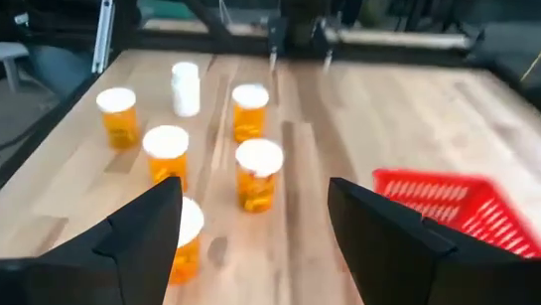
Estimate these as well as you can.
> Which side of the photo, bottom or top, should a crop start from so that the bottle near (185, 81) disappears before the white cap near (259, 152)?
top
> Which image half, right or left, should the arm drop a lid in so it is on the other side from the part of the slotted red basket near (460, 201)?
left
